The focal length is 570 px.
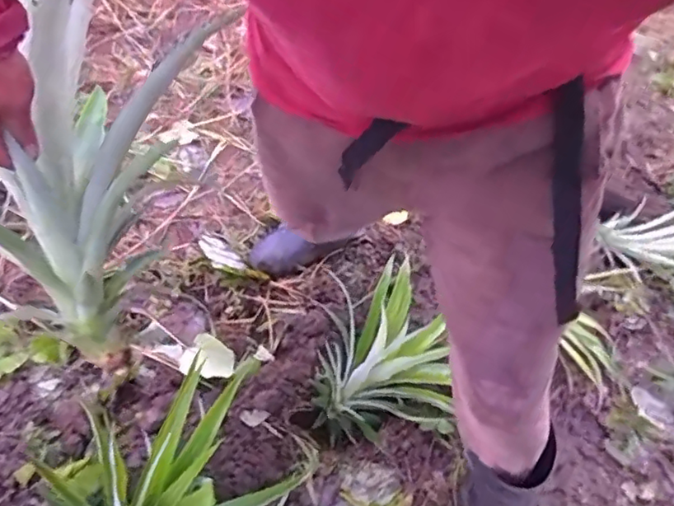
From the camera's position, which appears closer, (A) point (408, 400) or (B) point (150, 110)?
(A) point (408, 400)

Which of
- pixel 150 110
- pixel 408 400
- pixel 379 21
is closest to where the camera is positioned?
pixel 379 21

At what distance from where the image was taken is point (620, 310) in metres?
1.394

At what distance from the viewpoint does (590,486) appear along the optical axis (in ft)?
3.614

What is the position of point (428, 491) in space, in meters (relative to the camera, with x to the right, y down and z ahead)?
(0.165, 0.431, 1.035)

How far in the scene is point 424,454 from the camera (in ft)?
3.522

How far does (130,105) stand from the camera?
154.6 cm

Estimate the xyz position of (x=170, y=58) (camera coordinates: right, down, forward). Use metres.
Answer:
(-0.488, -0.570, 1.683)

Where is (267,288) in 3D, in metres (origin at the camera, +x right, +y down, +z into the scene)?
(-0.152, 0.078, 1.248)

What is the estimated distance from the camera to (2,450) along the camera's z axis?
944 mm

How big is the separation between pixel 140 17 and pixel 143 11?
2.14 inches

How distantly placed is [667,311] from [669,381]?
0.212 m

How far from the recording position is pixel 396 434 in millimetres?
1094

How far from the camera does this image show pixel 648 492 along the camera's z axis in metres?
1.110

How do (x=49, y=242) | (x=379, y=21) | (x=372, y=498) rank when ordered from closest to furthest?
(x=379, y=21) → (x=49, y=242) → (x=372, y=498)

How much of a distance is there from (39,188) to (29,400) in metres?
0.615

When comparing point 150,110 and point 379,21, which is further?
point 150,110

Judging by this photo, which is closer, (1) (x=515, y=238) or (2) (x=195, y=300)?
(1) (x=515, y=238)

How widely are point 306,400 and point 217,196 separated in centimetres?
55.4

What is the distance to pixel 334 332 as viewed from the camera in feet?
3.827

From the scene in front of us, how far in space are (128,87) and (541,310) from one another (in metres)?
1.387

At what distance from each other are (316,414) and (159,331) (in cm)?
35.4

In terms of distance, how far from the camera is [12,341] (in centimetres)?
104.6
